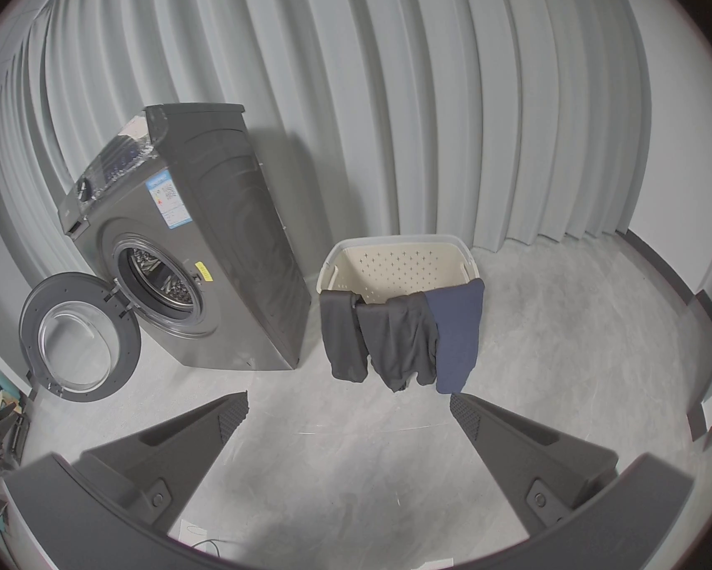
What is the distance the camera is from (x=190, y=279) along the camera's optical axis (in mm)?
458

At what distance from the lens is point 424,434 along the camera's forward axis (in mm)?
516

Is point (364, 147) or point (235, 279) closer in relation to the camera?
point (235, 279)

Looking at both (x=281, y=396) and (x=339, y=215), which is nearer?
(x=281, y=396)

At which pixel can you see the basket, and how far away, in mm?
(398, 271), 714 mm

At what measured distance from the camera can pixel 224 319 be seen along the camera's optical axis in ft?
1.772

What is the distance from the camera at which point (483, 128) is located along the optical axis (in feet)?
2.340

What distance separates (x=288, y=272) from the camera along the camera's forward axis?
773 millimetres

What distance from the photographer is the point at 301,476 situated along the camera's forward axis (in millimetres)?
467

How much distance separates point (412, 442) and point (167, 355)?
1.222 m

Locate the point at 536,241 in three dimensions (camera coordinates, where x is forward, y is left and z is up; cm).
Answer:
(107.0, -108.5, 26.1)

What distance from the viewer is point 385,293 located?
789 mm

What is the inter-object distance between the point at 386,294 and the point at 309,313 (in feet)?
1.215

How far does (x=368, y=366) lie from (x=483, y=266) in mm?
750

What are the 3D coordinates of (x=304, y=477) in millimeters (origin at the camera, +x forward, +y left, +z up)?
(463, 136, -536)

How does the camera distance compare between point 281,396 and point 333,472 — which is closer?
point 333,472

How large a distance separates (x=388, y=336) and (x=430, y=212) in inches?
26.19

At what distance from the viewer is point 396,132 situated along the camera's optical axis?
0.734 m
